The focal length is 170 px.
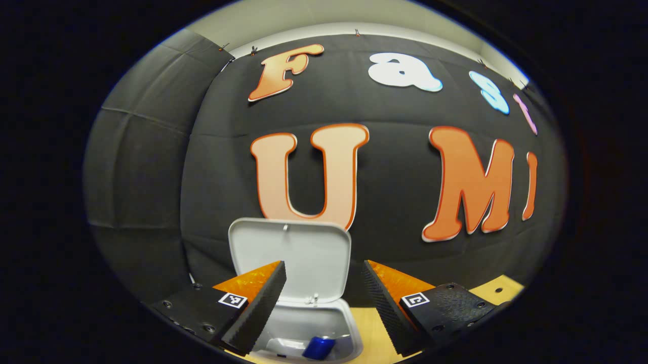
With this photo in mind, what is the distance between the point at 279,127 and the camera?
1.520 feet

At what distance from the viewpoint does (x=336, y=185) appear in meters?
0.402

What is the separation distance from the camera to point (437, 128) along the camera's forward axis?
333mm

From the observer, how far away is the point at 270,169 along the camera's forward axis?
1.517 feet

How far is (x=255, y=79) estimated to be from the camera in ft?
1.722

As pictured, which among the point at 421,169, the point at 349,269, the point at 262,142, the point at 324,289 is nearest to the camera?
the point at 324,289

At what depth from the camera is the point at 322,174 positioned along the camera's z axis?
424mm

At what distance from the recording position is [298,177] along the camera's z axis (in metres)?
0.444

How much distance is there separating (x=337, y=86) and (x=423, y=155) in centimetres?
35.3

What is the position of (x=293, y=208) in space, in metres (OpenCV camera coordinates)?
(-0.086, 0.074, 0.448)

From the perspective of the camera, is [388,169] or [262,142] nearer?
[388,169]

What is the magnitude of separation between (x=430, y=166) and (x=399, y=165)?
0.282ft

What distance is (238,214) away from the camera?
48.1 cm

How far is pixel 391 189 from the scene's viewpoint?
37.3 centimetres

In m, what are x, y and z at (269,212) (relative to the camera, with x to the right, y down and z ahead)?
(-0.166, 0.094, 0.466)

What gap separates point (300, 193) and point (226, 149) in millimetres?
340

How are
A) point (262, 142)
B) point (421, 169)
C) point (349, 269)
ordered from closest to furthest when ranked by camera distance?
1. point (421, 169)
2. point (349, 269)
3. point (262, 142)

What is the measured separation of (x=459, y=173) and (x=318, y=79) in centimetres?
55.1

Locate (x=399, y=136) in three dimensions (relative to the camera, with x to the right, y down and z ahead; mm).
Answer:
(193, -140, 367)

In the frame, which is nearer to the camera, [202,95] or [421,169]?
[421,169]

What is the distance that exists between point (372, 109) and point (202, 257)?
0.843 metres

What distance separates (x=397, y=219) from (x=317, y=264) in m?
0.234

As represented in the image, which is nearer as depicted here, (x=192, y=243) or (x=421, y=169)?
(x=421, y=169)
